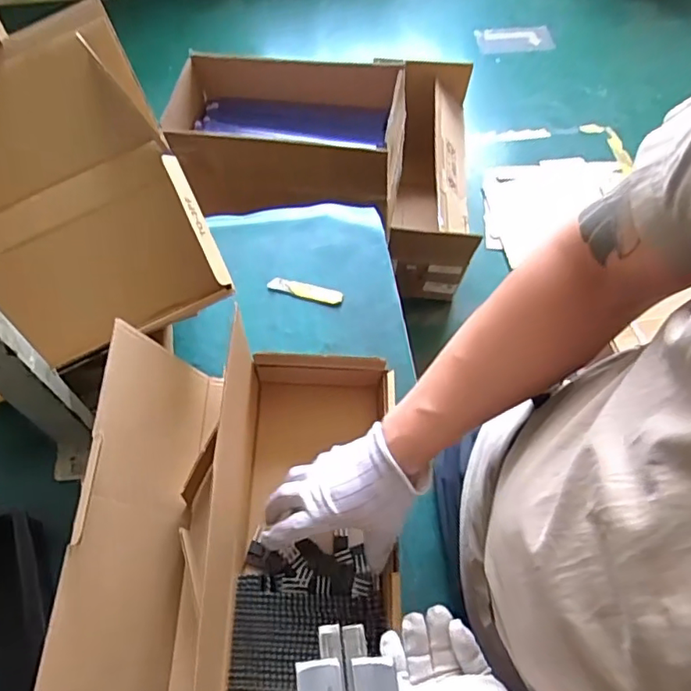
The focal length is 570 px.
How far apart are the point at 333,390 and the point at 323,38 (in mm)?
2233

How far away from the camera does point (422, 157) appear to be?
1.772 meters

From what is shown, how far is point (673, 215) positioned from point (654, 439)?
0.134 meters

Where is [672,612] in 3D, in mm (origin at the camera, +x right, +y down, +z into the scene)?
(150, 123, 273)

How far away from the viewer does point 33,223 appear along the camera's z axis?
624 millimetres

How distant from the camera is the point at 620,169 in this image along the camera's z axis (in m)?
2.028

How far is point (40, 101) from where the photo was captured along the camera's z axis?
0.599m

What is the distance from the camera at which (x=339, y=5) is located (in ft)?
7.963

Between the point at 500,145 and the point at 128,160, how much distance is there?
5.546ft

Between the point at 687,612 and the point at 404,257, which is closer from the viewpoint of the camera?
the point at 687,612

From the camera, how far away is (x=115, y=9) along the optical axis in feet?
7.414

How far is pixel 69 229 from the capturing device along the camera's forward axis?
0.642 metres

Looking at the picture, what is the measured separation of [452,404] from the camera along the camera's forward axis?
1.577 ft

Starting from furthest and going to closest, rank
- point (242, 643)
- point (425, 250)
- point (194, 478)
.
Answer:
point (425, 250) → point (194, 478) → point (242, 643)

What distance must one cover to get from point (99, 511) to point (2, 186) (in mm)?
407

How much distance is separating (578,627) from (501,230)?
163.3 cm

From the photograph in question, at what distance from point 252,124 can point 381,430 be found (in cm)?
94.7

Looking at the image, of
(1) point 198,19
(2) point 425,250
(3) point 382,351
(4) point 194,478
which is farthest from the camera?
(1) point 198,19

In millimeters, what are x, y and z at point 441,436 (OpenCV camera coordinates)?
(81, 77, 490)

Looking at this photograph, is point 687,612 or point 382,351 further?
point 382,351

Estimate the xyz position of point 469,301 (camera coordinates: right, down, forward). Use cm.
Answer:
(36.1, -12.9, 169.2)

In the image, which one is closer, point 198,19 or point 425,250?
point 425,250

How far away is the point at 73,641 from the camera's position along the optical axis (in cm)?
42.8
